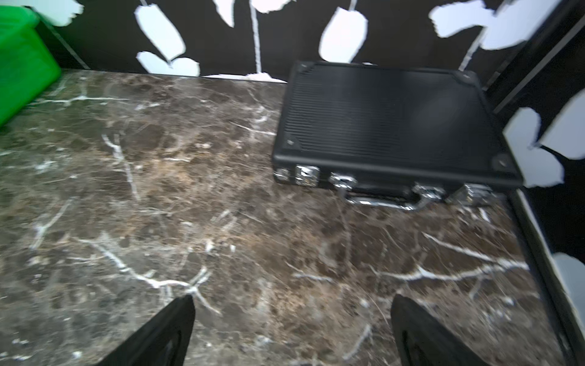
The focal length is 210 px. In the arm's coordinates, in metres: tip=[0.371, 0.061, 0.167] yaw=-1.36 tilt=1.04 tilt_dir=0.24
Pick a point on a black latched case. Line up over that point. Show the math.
Black latched case: pixel (395, 130)
Going straight down, the gripper lands at: (296, 319)
Gap right in the picture ≈ 0.135 m
Gap up in the picture ≈ 0.201 m
Picture right, in the arm's axes = (cos(yaw), sin(yaw)) = (cos(-1.36), sin(-1.36)) = (0.209, -0.978)
Picture up, in the arm's axes = (-sin(yaw), cos(yaw)) = (0.978, 0.209)
Move = gap right · picture right + gap up · picture up = 0.135 · (0.209, -0.978) + 0.201 · (0.978, 0.209) = (0.225, -0.090) m
Target = tip + move = (0.371, 0.061) + (0.225, -0.090) = (0.596, -0.029) m
Length of the move = √(0.225² + (-0.090)²) = 0.242 m
Already lined up (within 0.02 m)? 0.242 ≥ 0.02, so no
